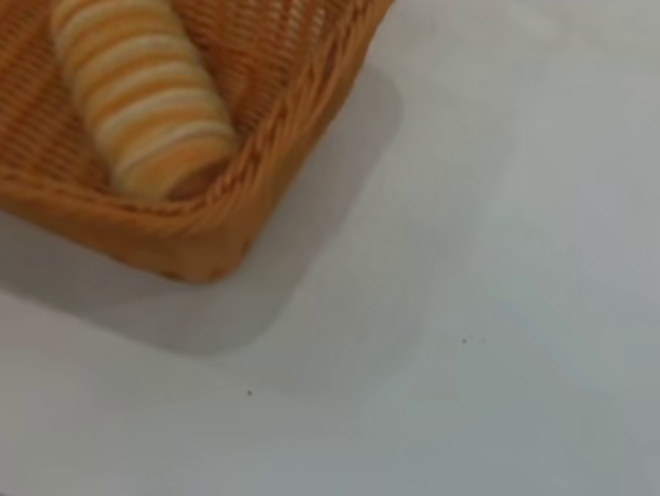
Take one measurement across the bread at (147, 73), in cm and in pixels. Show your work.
True size ≈ 6.4 cm
Edges: (75, 107), (198, 50)
Apparent size = √((198 - 75)² + (107 - 50)²) = 136 px
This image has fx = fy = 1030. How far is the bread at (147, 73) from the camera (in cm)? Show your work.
Depth = focal length · true size / apparent size = 1030 · 6.4 / 136 = 48.5 cm
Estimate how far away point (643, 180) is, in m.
0.538
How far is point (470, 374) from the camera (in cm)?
47.8
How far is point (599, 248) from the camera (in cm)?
51.6
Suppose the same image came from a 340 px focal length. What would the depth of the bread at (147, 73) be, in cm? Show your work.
Depth = focal length · true size / apparent size = 340 · 6.4 / 136 = 16.0 cm
